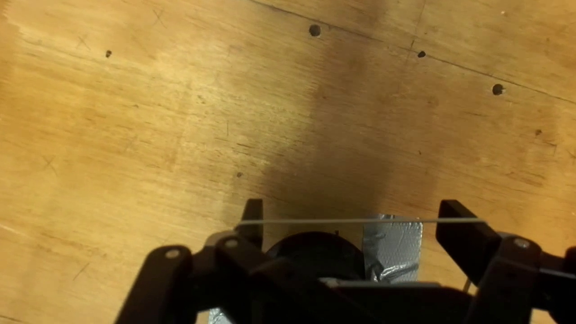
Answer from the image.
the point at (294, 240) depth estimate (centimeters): 26.5
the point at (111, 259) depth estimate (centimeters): 26.7
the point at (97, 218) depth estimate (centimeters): 26.7
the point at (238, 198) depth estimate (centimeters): 26.9
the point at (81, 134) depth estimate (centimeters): 26.5
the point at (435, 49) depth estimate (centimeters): 26.9
